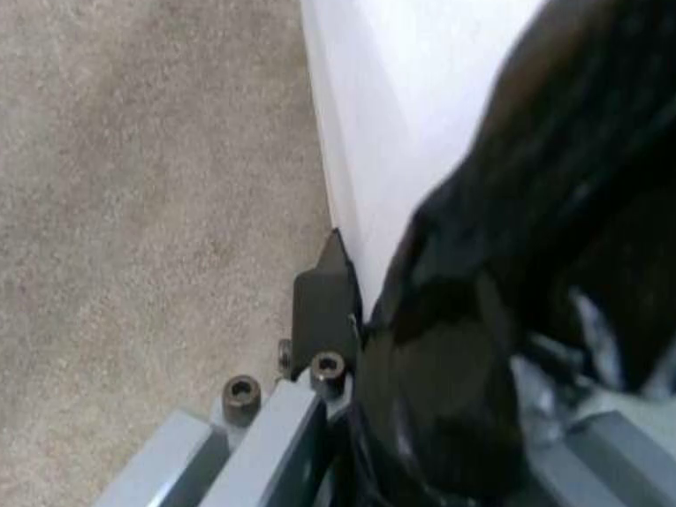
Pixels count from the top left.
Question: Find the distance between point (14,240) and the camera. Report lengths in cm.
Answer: The depth is 25.2 cm.

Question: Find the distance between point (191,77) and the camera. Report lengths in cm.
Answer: The depth is 31.4 cm.

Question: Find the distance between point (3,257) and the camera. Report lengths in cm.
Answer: The depth is 24.9 cm.

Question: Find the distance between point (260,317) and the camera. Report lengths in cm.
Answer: The depth is 33.3 cm.

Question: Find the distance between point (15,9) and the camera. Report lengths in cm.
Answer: The depth is 25.9 cm.

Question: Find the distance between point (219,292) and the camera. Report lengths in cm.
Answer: The depth is 31.7 cm.

